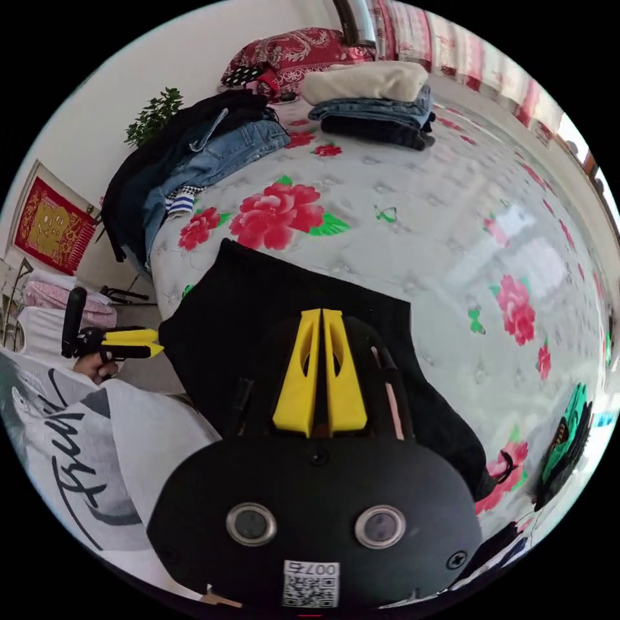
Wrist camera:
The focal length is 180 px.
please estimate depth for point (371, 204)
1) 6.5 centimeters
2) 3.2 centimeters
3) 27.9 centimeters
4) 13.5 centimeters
3
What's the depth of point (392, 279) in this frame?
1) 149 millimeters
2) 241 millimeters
2
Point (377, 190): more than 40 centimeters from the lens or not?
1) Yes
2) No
2
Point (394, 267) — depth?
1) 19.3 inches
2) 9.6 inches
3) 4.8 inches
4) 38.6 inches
2
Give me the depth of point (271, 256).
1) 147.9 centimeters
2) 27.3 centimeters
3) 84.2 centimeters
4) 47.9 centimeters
2
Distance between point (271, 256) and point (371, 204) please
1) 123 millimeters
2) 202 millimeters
2
